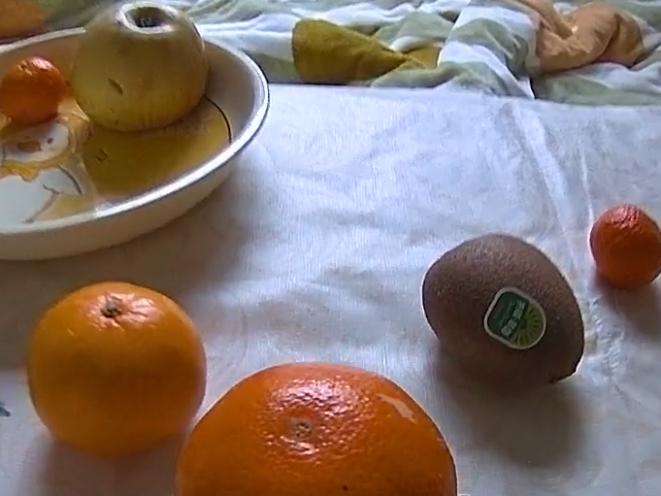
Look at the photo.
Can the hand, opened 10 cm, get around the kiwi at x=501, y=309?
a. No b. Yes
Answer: b
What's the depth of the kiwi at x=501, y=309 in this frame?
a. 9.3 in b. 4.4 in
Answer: a
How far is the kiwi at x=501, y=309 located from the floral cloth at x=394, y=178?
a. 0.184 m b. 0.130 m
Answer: b
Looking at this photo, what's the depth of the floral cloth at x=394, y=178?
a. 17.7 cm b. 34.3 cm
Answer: b
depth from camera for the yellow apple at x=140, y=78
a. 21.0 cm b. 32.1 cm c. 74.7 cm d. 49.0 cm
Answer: b
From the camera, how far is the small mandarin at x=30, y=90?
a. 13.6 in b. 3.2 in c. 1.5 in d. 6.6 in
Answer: a
